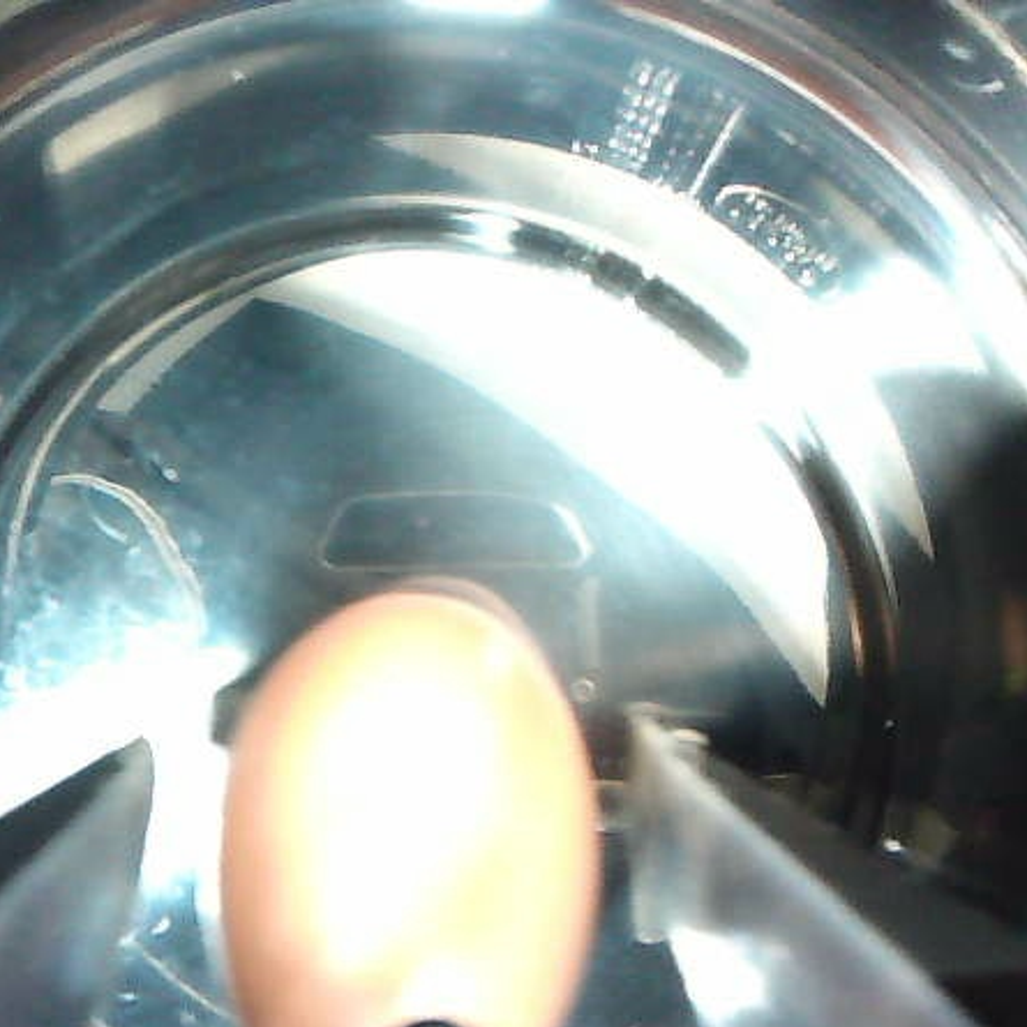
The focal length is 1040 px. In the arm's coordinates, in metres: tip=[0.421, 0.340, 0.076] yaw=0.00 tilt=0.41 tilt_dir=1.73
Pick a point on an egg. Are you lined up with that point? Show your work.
Egg: pixel (407, 845)
Where the gripper would land: (419, 751)
Error right in the picture ~ 0.001 m
Error up in the picture ~ -0.003 m
Picture right, in the arm's axes = (cos(yaw), sin(yaw)) = (cos(0.00), sin(0.00)) = (1.000, 0.000)
Picture up, in the arm's axes = (-sin(yaw), cos(yaw)) = (0.000, 1.000)
Move = error right * picture right + error up * picture up = 0.001 * (1.000, 0.000) + (-0.003) * (0.000, 1.000) = (0.001, -0.003) m
Target = tip + move = (0.421, 0.340) + (0.001, -0.003) = (0.422, 0.337) m
Distance to move = sqrt(0.001**2 + (-0.003)**2) = 0.003 m
Lined up (within 0.02 m)? 0.003 < 0.02, so yes
